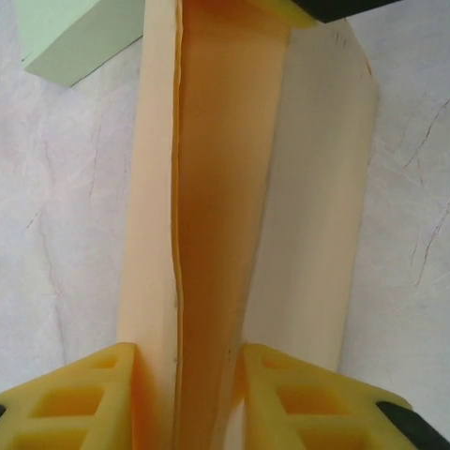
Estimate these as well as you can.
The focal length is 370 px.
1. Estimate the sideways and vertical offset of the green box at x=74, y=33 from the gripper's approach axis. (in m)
0.071 m to the left, then 0.081 m up
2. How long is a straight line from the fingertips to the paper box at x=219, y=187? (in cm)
4.5 cm
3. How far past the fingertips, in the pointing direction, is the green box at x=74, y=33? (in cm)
19.4 cm
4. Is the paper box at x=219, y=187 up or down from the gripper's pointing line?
up
